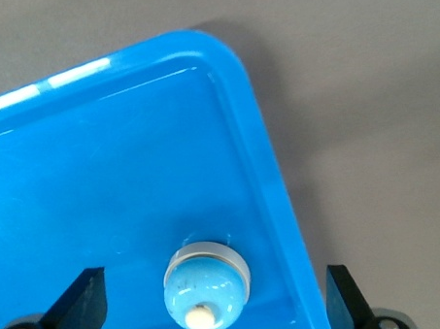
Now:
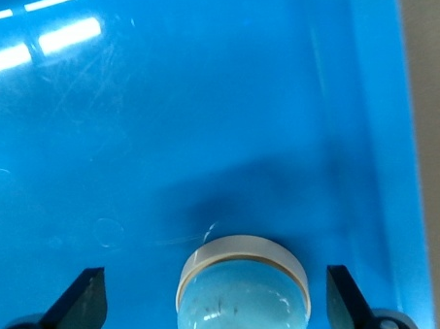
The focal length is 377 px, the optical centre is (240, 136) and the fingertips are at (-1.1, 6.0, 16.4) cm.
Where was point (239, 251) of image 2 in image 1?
[201, 252]
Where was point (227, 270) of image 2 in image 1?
[192, 263]
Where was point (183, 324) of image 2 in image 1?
[167, 298]
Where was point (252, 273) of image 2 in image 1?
[207, 265]
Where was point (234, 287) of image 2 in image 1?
[196, 274]
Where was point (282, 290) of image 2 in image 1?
[227, 275]
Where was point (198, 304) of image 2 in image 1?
[174, 284]
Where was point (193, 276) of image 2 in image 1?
[174, 267]
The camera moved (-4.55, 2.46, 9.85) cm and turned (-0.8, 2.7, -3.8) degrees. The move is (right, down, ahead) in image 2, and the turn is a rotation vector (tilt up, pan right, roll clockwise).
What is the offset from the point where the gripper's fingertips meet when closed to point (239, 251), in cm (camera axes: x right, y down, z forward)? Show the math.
Same point in image 1: (201, 252)
Lens distortion: small
Corrected for the turn = (201, 252) rotated by (0.8, -2.7, 3.8) degrees = (176, 244)
Disparity in x = 176 - 239 = -63 px
Pixels from centre = 176 - 240 = -64 px
Depth = (focal length · move right - pixels from centre · move ahead) / disparity = (377 · (-4.55) - (-64) · 9.85) / (-63) = (-1715.35 - (-630.4)) / (-63) = -1084.95 / (-63) = 17.2 cm
Right of the camera = (x - centre x) · depth / focal length = (239 - 240) · 17.2 / 377 = 0.0 cm
Down from the camera = (y - centre y) · depth / focal length = (251 - 136) · 17.2 / 377 = 5.2 cm
Offset = (right, down, depth) - fingertips = (0.0, 5.2, 17.2) - (-1.1, 6.0, 16.4) = (1.1, -0.8, 0.8) cm
Between the fingers? maybe
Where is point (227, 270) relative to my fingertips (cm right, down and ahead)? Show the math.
Same point in image 1: (192, 263)
Lens distortion: small
Corrected for the turn = (192, 263) rotated by (0.8, -2.7, 3.8) degrees = (166, 254)
Disparity in x = 166 - 227 = -61 px
Pixels from centre = 166 - 240 = -74 px
Depth = (focal length · move right - pixels from centre · move ahead) / disparity = (377 · (-4.55) - (-74) · 9.85) / (-61) = (-1715.35 - (-728.9)) / (-61) = -986.45 / (-61) = 16.2 cm
Right of the camera = (x - centre x) · depth / focal length = (227 - 240) · 16.2 / 377 = -0.6 cm
Down from the camera = (y - centre y) · depth / focal length = (270 - 136) · 16.2 / 377 = 5.8 cm
Offset = (right, down, depth) - fingertips = (-0.6, 5.8, 16.2) - (-1.1, 6.0, 16.4) = (0.5, -0.2, -0.2) cm
Between the fingers? yes
